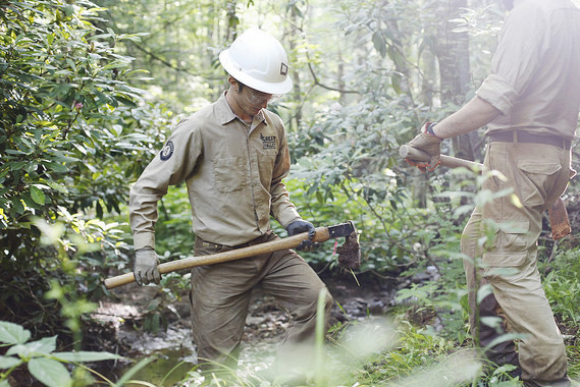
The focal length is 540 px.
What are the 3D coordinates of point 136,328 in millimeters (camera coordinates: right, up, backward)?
(-1393, -1222, -4831)

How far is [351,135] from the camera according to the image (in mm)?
5230

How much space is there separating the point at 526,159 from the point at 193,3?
813cm

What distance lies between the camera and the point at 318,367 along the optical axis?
1.57 m

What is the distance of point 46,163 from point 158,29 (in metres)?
7.60

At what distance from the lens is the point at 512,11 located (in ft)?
9.26

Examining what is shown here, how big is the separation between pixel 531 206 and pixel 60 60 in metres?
2.99

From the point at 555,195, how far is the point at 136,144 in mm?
3265

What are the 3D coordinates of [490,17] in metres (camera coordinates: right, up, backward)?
(1.81, 1.58, -4.86)

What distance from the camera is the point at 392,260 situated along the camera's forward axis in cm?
587

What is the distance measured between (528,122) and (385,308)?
125 inches

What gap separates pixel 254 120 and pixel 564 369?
2.14 m

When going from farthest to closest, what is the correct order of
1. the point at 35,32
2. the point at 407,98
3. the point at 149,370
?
the point at 407,98
the point at 149,370
the point at 35,32

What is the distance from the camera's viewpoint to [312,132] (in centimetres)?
542

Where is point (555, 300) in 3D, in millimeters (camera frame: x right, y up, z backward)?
(1879, -763, -3813)

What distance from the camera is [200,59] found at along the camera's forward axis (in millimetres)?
15113

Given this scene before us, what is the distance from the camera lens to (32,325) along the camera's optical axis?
13.6ft

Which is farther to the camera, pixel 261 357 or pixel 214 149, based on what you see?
pixel 261 357

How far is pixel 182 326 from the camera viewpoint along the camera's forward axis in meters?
5.57

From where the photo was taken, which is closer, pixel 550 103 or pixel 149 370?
pixel 550 103

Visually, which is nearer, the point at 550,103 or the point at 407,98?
the point at 550,103

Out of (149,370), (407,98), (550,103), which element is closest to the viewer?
(550,103)

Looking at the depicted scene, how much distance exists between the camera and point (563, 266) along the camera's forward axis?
4.20 m
